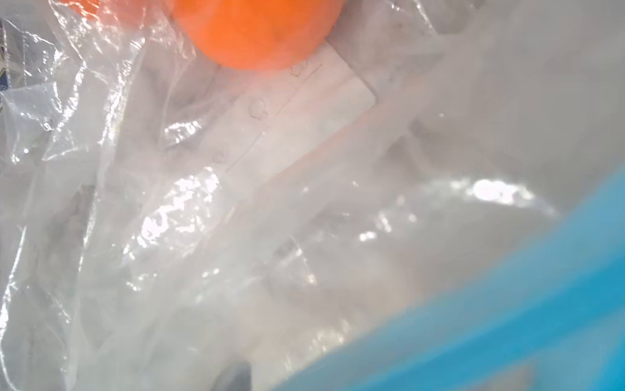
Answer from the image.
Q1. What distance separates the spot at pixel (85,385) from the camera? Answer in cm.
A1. 21.3 cm

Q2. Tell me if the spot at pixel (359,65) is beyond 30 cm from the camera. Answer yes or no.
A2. no

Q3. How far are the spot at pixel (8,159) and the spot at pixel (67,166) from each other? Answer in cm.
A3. 6.5 cm

